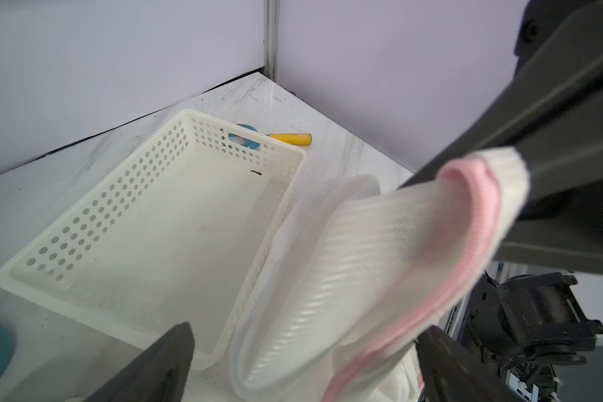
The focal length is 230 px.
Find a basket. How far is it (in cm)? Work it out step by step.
Pixel: (150, 258)
Edges: (103, 332), (198, 111)
Size in the image = sqrt((198 - 103)^2 + (332 - 111)^2) = 241 px
True size: about 35.2 cm
Distance from the camera = focal length * true size / size in the image = 230 * 35.2 / 241 = 33.6 cm
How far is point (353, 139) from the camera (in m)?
0.61
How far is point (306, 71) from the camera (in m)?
0.68
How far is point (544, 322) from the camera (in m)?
0.26
